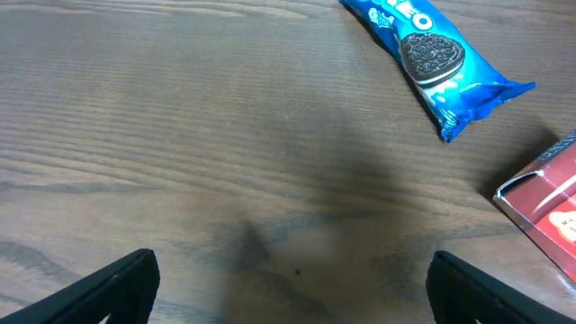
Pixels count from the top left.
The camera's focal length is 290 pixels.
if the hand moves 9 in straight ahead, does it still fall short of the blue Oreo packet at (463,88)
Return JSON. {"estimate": false}
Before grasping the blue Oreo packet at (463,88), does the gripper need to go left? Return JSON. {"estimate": false}
